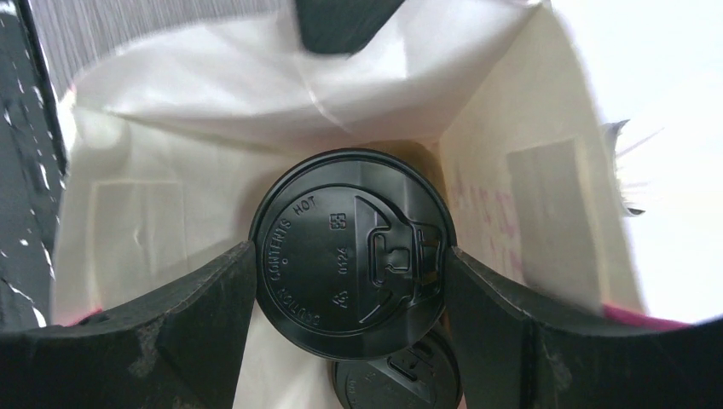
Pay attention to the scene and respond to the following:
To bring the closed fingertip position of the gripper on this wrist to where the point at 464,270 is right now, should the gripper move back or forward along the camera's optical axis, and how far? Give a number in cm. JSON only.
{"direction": "back", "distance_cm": 3.1}

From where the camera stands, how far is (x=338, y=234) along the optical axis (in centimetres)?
14.3

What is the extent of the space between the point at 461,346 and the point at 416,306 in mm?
24

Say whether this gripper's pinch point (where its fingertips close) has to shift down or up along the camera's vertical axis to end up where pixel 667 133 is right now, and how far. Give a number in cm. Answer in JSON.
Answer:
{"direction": "up", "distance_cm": 8.6}

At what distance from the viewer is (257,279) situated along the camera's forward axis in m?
0.146

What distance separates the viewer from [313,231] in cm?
14.4

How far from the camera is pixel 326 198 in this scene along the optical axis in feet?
0.472

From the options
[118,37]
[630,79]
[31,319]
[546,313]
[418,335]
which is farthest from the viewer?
[630,79]

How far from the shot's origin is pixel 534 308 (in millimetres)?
82

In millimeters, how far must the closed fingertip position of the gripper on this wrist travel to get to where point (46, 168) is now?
223

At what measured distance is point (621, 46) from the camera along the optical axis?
43.9 cm

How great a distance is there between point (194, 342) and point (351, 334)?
0.220 ft

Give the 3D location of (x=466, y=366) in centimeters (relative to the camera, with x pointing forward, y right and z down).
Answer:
(11.6, 3.5, 5.0)

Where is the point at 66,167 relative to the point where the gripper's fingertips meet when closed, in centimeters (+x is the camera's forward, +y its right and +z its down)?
(9.7, -19.3, -4.6)

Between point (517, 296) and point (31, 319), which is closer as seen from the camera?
point (517, 296)

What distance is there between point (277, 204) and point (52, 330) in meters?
0.085

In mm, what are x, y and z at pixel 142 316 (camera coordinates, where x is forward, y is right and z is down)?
(76, -45, 22)

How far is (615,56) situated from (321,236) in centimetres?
48.4

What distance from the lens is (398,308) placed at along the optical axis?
0.141m

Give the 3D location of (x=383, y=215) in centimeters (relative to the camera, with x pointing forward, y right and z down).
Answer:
(14.3, 1.0, 0.2)

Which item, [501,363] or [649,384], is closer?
[649,384]

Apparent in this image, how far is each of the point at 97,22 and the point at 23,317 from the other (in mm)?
203

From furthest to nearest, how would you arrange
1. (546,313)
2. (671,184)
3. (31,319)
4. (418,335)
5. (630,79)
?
(630,79) → (671,184) → (31,319) → (418,335) → (546,313)

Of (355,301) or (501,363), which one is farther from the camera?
(355,301)

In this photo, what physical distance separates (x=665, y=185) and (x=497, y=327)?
0.374 meters

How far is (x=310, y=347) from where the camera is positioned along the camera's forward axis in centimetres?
14.4

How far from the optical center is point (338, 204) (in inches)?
5.66
